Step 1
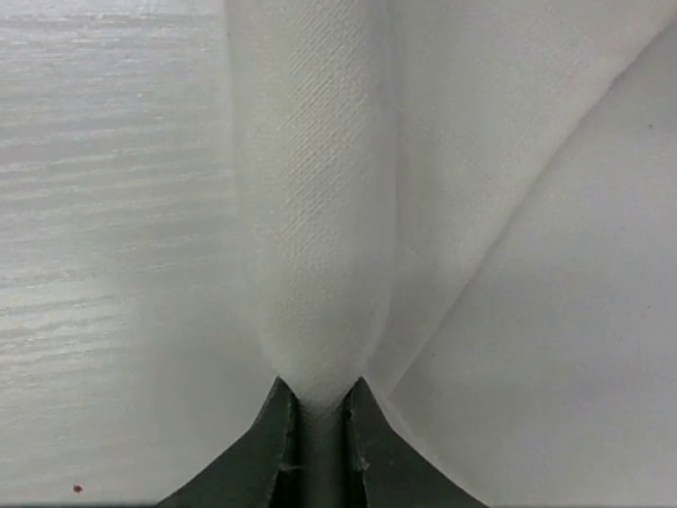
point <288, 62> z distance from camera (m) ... 0.133
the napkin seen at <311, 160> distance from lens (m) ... 0.132
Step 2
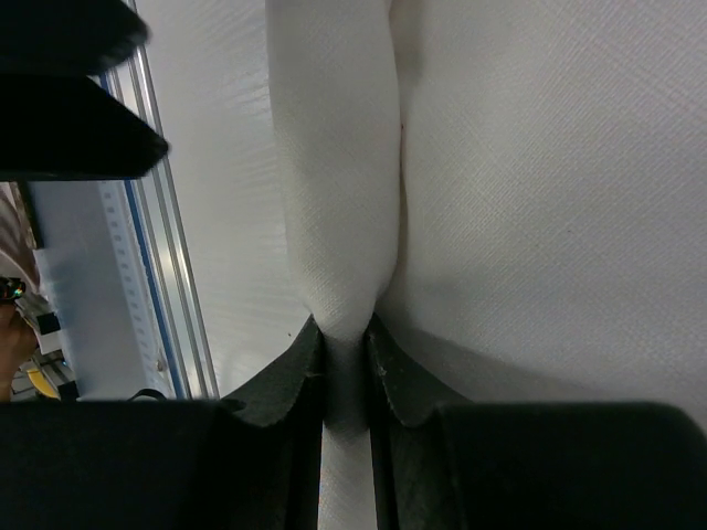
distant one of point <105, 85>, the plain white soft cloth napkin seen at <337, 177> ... point <105, 85>
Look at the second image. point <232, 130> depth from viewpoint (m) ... 0.188
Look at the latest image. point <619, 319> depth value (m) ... 0.093
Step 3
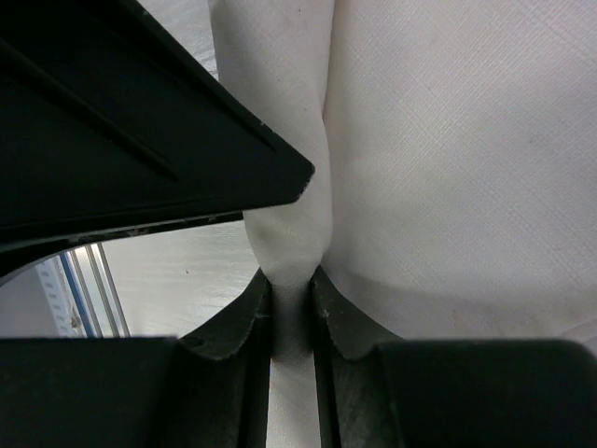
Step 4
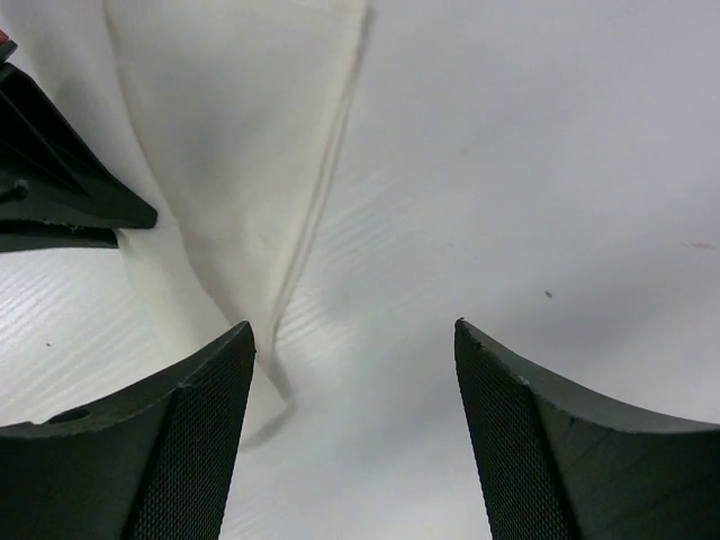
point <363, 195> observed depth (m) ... 0.225
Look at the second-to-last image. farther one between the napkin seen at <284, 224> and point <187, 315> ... point <187, 315>
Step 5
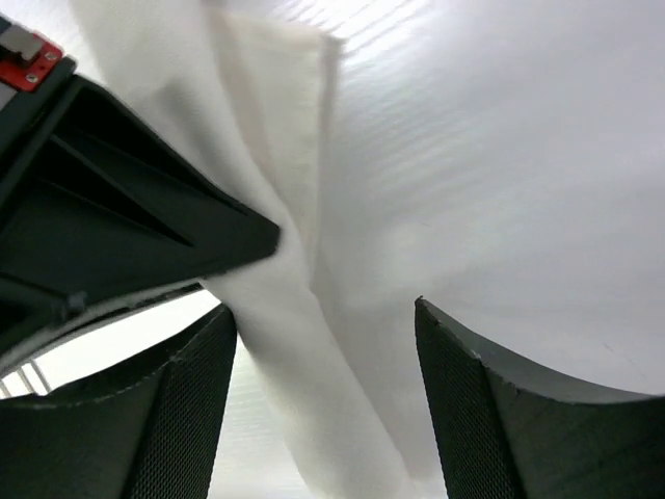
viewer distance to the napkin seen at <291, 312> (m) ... 0.166
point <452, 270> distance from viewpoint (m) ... 0.153
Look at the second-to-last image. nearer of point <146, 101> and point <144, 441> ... point <144, 441>
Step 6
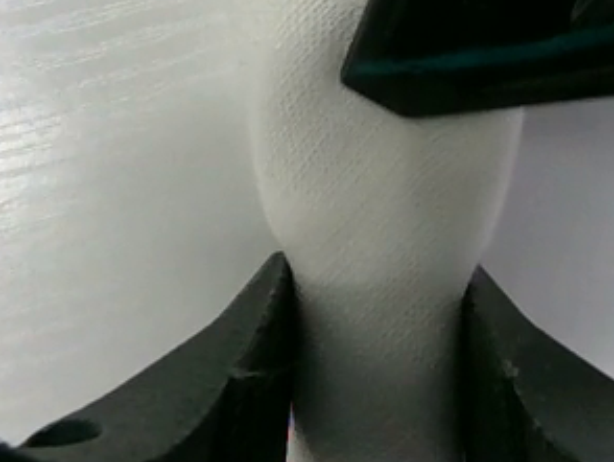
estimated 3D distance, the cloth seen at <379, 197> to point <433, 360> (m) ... 0.027
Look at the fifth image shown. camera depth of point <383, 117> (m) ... 0.145
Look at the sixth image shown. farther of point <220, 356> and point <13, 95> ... point <13, 95>
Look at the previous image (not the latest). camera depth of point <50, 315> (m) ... 0.085
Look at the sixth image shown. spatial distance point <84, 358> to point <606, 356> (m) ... 0.110
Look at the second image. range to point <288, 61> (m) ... 0.124
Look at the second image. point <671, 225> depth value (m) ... 0.083
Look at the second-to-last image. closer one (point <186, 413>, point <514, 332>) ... point <186, 413>
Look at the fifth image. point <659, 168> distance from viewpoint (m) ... 0.122
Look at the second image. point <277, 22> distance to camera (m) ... 0.123
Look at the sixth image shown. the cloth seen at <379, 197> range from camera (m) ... 0.117
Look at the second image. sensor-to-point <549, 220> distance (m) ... 0.099
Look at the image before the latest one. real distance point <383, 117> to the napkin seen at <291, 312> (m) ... 0.083
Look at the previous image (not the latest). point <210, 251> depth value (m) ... 0.133
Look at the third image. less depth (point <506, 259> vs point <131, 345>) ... point <131, 345>
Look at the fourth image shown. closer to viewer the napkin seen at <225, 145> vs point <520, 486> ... point <520, 486>
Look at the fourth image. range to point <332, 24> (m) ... 0.215
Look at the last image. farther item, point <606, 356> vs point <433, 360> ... point <606, 356>
